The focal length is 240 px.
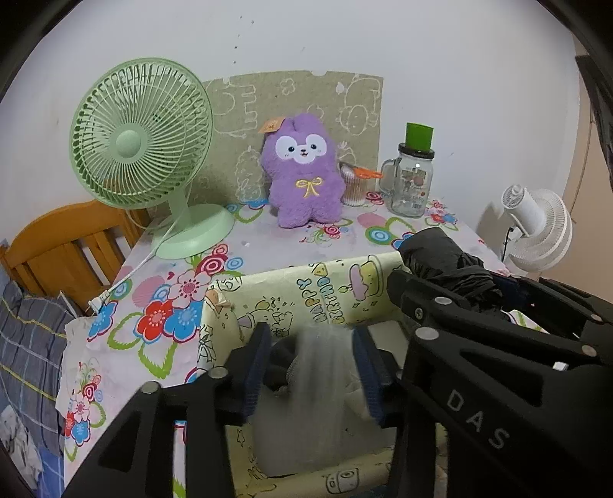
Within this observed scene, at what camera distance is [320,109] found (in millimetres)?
400

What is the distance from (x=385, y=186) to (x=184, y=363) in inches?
18.44

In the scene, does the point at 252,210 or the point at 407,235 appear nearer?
the point at 407,235

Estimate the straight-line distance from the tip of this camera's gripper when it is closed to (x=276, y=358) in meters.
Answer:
0.07

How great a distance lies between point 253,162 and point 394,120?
0.33 m

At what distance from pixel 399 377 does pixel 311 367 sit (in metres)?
0.12

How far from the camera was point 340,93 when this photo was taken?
1.250 ft

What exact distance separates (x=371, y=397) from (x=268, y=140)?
42.3cm

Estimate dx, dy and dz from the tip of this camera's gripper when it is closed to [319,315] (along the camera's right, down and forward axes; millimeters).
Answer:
(9, 8, 79)

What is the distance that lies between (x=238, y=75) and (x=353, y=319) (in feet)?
1.53

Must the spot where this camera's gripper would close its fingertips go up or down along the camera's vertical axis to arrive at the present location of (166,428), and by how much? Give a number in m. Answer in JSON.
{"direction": "down", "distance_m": 0.020}

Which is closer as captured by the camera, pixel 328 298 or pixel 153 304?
pixel 328 298

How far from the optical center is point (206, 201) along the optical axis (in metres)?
0.49

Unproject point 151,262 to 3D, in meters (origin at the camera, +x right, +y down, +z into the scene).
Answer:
(-0.279, -0.010, 0.349)

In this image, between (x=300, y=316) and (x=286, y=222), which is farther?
(x=286, y=222)

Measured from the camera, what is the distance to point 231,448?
0.323ft

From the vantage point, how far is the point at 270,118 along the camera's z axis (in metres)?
0.40

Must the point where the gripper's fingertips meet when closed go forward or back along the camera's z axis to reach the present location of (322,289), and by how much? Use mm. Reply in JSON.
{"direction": "forward", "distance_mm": 62}

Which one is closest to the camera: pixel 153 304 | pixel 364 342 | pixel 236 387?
pixel 236 387

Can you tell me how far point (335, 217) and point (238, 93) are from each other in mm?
315

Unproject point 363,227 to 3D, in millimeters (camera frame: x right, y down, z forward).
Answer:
(96, -72, 409)

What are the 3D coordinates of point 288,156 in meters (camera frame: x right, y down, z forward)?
(-0.035, -0.190, 0.369)

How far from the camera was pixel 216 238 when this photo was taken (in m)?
0.38

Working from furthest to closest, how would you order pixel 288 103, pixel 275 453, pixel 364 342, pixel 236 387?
1. pixel 288 103
2. pixel 275 453
3. pixel 364 342
4. pixel 236 387

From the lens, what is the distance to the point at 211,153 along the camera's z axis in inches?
16.57

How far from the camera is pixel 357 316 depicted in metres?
0.22

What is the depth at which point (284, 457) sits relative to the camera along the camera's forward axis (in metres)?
0.14
